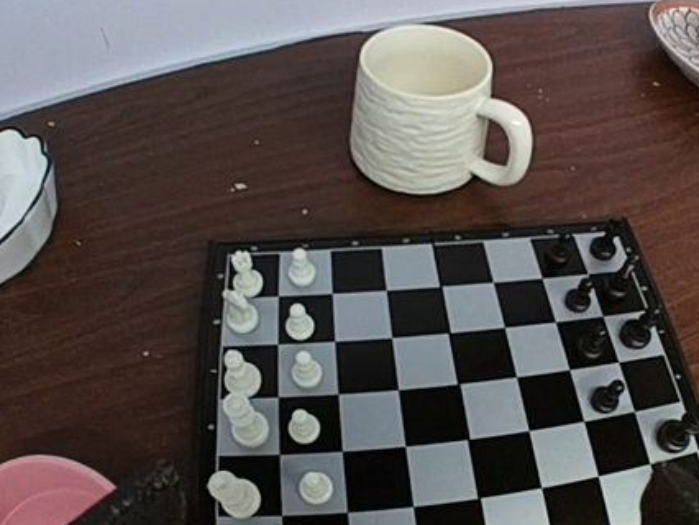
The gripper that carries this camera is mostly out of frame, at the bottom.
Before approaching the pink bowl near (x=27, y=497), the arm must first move 20.5 cm to the left and 14.1 cm down.
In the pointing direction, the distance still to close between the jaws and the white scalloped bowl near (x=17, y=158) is 27.4 cm.
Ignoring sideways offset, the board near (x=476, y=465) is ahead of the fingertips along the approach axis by 11.8 cm.
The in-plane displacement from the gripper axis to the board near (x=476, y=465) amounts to 3.2 cm to the right and 13.2 cm down.
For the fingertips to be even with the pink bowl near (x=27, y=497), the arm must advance 7.2 cm.
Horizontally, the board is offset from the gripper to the right.
